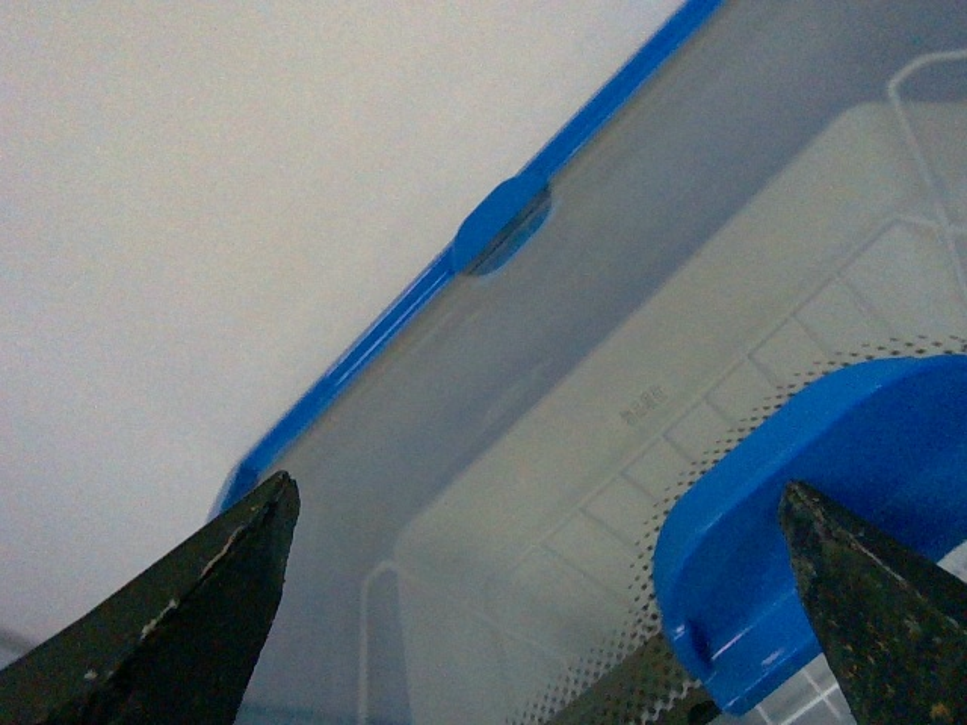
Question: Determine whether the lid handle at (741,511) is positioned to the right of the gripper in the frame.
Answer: yes

